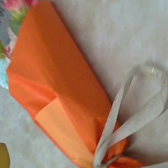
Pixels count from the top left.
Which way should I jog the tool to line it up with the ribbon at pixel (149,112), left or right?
Right
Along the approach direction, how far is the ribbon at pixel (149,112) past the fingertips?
14.2 cm
